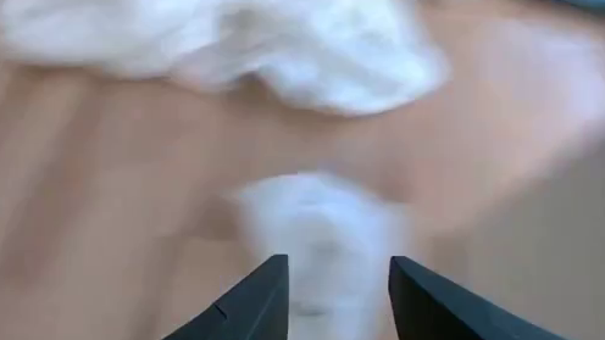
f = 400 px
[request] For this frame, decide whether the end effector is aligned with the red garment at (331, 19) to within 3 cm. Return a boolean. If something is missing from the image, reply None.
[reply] None
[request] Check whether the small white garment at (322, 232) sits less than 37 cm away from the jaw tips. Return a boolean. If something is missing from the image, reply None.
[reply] True
